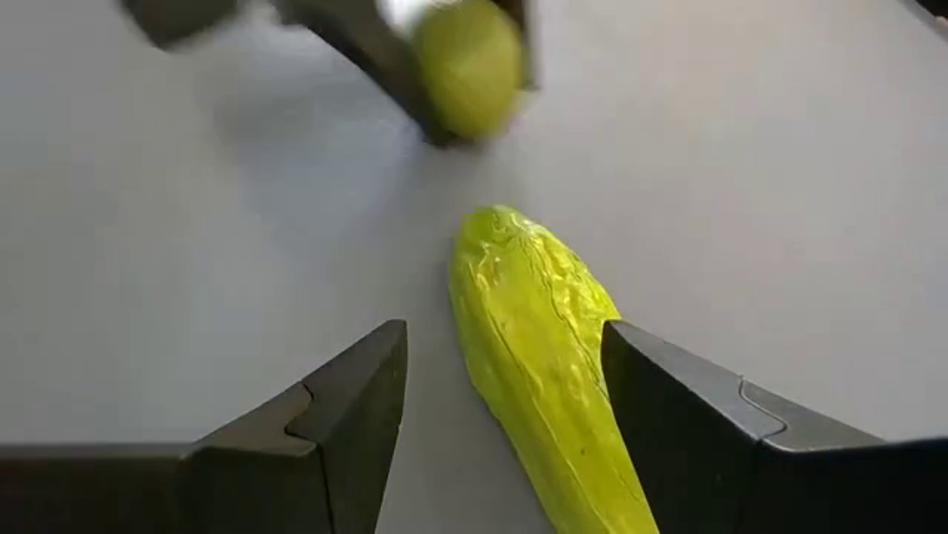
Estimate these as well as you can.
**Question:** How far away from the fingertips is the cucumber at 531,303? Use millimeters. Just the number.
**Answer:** 32

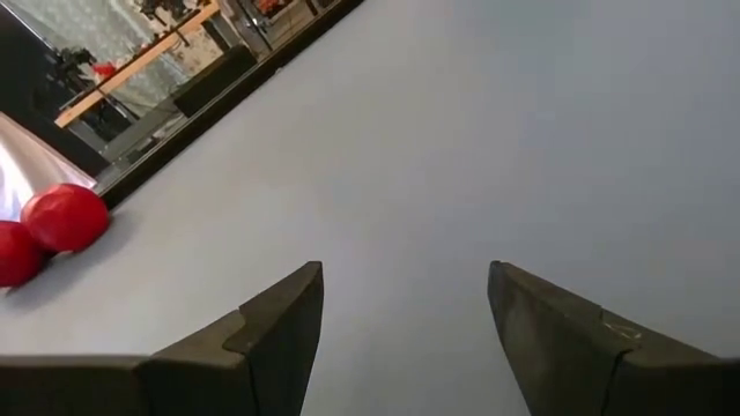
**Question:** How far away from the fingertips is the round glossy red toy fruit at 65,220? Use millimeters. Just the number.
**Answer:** 401

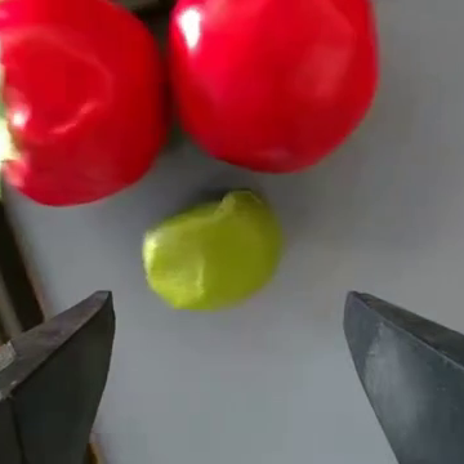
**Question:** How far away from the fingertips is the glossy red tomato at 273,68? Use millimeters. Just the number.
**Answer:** 65

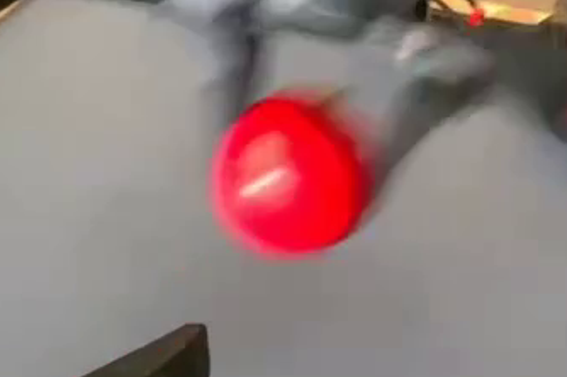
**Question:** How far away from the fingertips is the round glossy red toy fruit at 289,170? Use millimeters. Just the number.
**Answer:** 102

